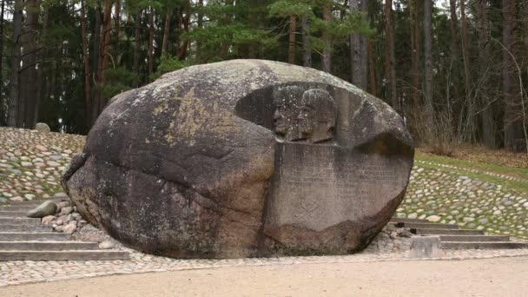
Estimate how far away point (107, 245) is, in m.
8.516
